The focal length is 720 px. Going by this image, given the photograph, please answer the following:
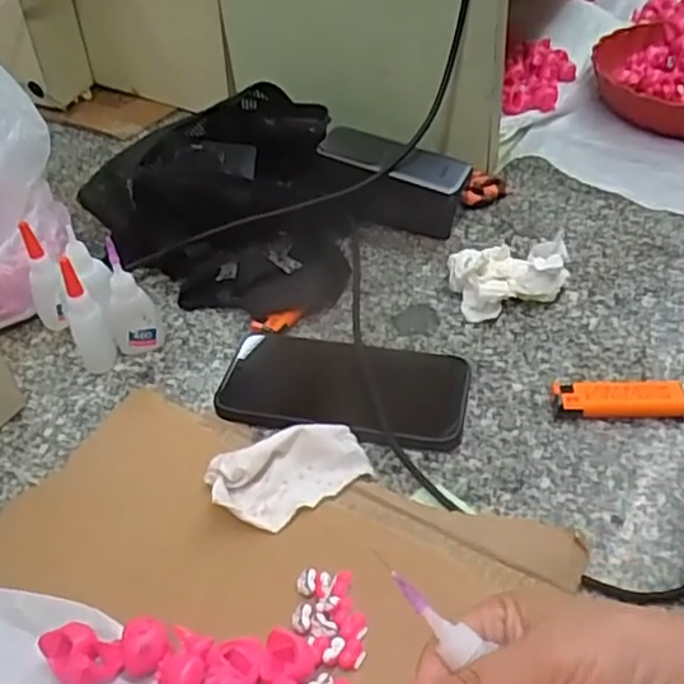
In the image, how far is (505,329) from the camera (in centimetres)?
53.1

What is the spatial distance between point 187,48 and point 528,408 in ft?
1.89

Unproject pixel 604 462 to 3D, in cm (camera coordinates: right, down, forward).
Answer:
(15.9, 7.3, 43.5)

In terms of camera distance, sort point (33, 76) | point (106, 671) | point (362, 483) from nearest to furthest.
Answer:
point (106, 671) < point (362, 483) < point (33, 76)

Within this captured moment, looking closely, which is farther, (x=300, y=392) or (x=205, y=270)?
(x=205, y=270)

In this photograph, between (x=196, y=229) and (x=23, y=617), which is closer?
(x=23, y=617)

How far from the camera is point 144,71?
2.837 feet

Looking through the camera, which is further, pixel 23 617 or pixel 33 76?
pixel 33 76

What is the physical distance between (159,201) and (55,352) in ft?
0.46

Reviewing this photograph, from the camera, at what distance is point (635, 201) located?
0.65m

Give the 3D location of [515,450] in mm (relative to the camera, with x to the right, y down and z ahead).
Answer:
(108, 68, 448)

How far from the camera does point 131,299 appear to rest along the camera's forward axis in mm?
507

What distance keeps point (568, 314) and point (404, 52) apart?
371 mm

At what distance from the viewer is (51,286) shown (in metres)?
0.55

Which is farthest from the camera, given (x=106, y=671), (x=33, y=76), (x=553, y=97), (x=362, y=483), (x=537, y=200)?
(x=33, y=76)

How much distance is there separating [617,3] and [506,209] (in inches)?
21.04

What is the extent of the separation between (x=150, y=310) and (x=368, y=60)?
16.56 inches

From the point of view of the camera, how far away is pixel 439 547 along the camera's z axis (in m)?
0.40

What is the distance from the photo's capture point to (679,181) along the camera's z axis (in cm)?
67.0

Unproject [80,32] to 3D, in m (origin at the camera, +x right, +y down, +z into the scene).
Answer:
(-0.319, -0.378, 0.880)

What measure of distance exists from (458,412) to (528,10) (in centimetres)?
71.2

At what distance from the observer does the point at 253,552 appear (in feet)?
1.30

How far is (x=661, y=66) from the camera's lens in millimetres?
778
